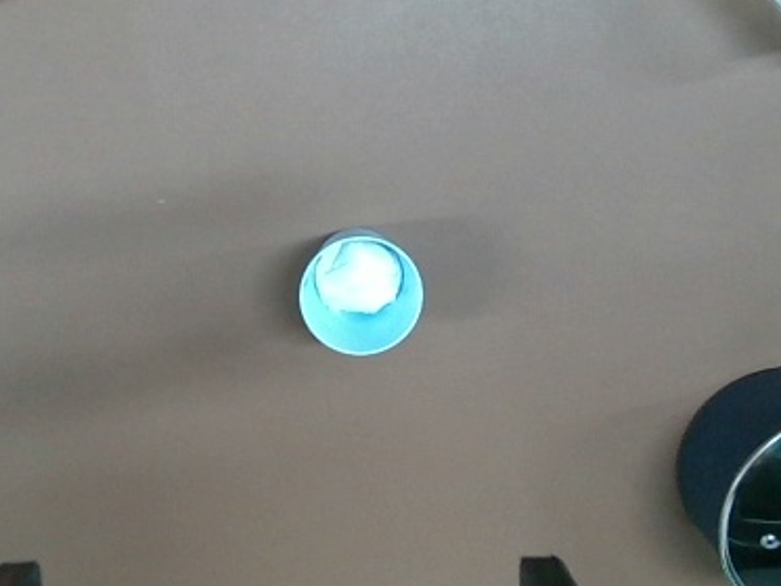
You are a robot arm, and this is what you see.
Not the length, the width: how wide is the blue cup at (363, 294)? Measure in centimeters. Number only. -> 8.3
